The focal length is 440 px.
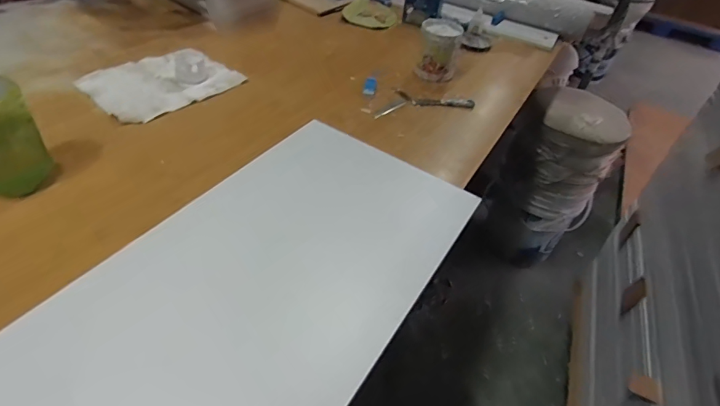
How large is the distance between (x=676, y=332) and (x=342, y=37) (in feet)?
3.212

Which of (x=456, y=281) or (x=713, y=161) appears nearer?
(x=713, y=161)

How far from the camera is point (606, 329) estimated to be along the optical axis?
1.139 m

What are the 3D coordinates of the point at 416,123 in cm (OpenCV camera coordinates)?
(11.8, -16.8, 91.6)

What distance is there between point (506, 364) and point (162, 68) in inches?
49.64

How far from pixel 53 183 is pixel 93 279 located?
0.621 ft

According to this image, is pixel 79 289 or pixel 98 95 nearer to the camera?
pixel 79 289

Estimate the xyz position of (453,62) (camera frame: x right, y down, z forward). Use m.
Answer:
(0.233, -0.350, 1.073)

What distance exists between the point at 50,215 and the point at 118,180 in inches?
4.20

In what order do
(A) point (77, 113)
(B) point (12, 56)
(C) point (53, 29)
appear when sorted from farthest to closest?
(C) point (53, 29) → (B) point (12, 56) → (A) point (77, 113)

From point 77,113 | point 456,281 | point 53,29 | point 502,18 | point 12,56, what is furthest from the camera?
point 456,281

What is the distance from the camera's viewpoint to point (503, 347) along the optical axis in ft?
4.718

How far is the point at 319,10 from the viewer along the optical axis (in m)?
1.290

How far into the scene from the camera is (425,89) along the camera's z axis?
1024 mm

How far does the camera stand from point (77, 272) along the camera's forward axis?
0.603 m

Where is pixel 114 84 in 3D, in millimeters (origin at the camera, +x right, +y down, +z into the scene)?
(-490, -239, 866)

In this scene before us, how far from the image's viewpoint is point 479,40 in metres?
1.245

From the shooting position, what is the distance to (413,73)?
1059mm

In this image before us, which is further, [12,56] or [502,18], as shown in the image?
[502,18]

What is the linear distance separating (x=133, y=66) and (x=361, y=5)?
69.6cm

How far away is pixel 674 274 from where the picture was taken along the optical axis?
0.915 meters

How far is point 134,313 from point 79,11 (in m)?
0.844

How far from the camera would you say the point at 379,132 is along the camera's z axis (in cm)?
89.1
